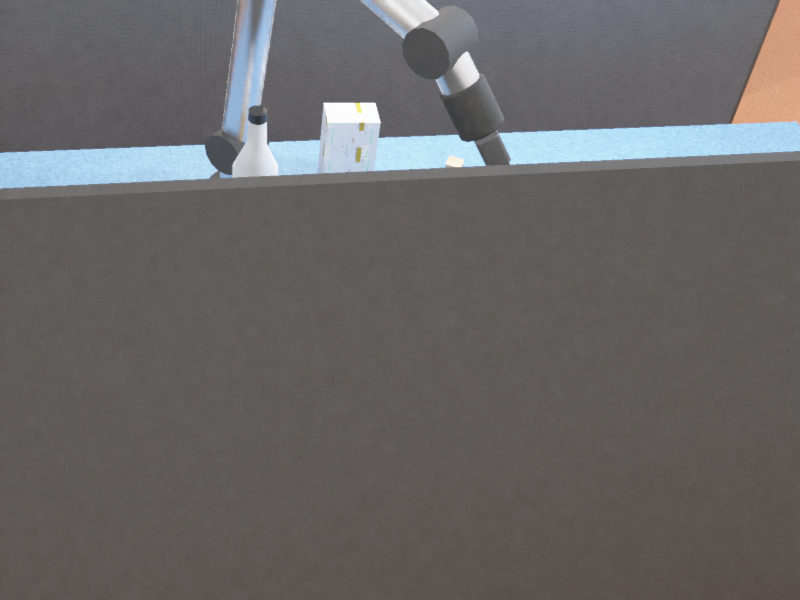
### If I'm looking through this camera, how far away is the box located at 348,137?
2.1 m

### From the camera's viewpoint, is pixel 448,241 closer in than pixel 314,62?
yep

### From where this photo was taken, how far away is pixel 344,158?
2.1 m

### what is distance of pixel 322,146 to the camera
2.1 m

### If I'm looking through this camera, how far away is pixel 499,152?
1.7 m

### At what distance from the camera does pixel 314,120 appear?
2.5 m

